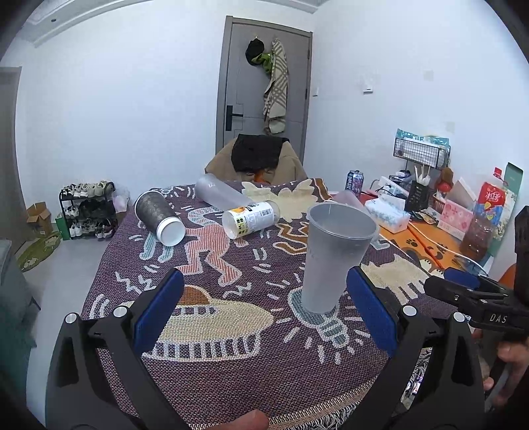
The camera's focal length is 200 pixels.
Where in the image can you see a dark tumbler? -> (159, 215)
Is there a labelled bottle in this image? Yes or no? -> Yes.
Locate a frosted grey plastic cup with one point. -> (334, 258)
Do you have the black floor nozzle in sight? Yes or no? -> No.
